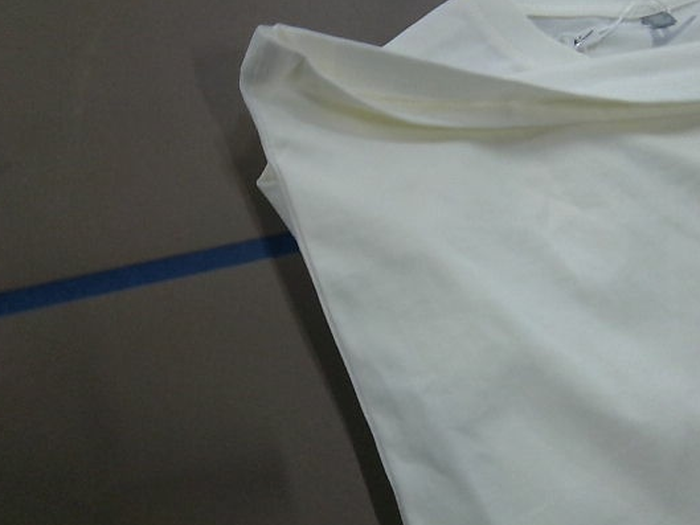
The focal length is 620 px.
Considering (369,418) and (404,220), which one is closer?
(369,418)

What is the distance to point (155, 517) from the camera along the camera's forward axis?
0.722ft

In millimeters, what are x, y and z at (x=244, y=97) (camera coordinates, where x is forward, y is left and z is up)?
(276, 48, 75)

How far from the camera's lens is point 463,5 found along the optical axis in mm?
317

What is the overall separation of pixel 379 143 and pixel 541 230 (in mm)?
83

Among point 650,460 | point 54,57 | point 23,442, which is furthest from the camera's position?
point 54,57

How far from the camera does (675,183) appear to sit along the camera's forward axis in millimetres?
298

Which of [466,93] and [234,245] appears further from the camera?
[466,93]

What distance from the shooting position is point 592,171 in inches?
11.45

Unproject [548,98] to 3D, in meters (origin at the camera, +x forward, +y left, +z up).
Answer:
(0.294, -0.095, 0.079)

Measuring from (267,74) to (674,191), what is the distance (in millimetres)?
200

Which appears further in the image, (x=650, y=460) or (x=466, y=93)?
(x=466, y=93)

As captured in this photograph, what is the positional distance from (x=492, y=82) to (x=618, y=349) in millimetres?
132

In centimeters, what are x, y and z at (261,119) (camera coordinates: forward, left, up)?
(27.2, 3.9, 6.3)

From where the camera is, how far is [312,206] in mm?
261

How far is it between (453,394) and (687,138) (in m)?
0.184

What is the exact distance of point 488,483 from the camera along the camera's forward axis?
23.5 centimetres

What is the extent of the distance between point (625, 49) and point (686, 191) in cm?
8.4

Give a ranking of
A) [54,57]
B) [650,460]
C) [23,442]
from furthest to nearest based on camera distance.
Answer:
[54,57], [650,460], [23,442]

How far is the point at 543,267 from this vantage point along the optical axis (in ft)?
0.884

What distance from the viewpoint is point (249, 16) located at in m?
0.298

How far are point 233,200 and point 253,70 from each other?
0.061m

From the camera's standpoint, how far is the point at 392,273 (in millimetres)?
258
